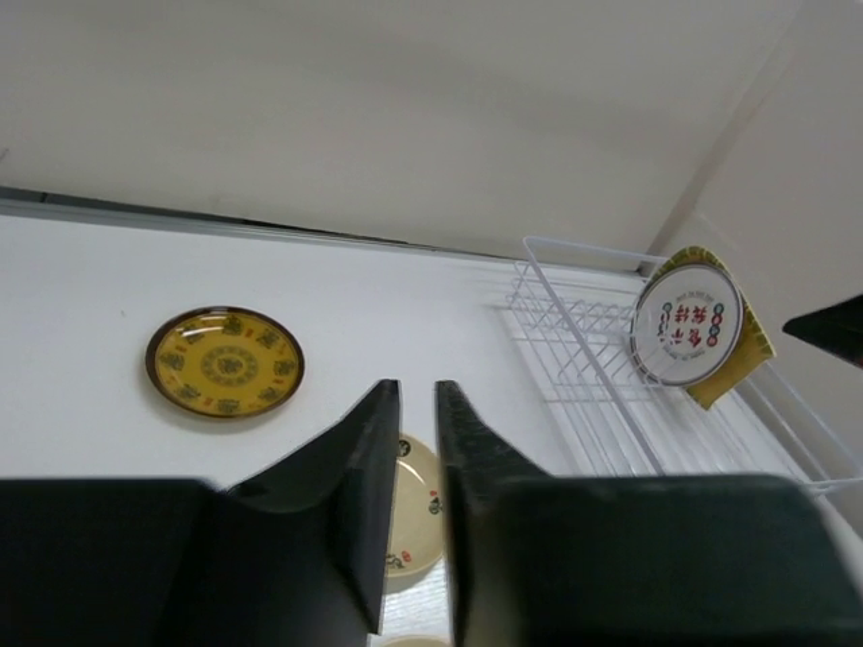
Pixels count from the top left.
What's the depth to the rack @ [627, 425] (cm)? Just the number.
68.2
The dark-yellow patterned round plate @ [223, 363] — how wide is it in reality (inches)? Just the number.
5.6
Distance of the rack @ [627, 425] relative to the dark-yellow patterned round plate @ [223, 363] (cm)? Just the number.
49.5
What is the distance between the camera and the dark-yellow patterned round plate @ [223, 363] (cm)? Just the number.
51.1
